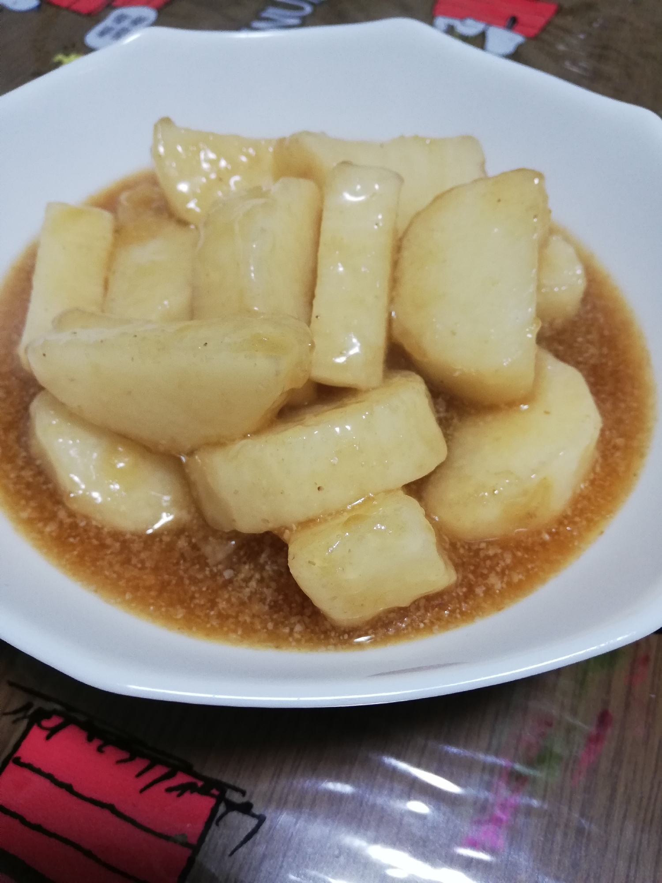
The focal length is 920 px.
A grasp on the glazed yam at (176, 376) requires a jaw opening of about 1 in.
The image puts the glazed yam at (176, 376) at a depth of 8 in.
